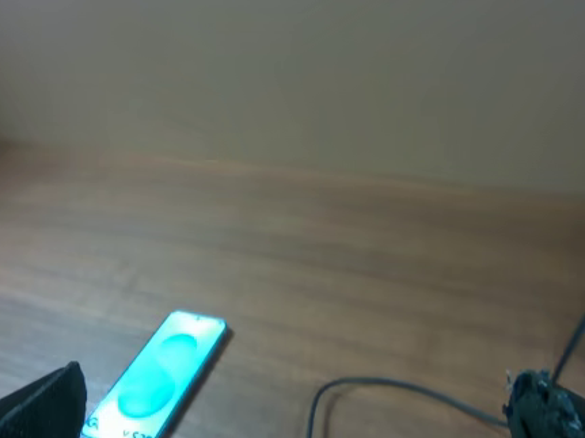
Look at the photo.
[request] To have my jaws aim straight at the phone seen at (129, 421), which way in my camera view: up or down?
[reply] Down
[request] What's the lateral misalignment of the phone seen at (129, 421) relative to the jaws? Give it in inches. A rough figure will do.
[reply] 6 inches to the left
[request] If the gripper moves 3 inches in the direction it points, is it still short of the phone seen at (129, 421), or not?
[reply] Yes
